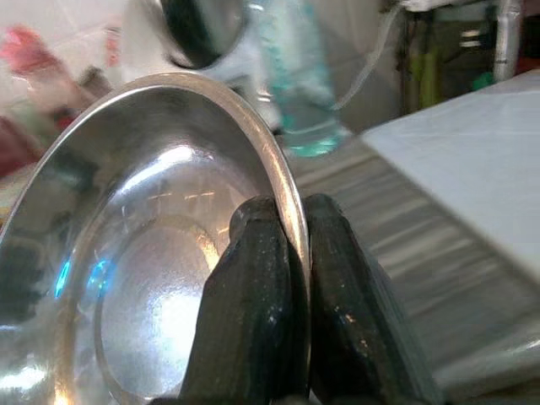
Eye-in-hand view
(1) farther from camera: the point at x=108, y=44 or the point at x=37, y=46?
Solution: The point at x=108, y=44
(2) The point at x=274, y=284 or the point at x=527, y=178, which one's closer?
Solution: The point at x=274, y=284
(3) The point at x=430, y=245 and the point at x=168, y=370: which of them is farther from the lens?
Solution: The point at x=430, y=245
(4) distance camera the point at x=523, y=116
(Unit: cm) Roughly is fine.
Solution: 33 cm
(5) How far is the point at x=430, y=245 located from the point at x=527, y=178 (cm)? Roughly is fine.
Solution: 10 cm
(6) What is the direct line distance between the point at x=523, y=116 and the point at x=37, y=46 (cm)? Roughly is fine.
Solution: 65 cm
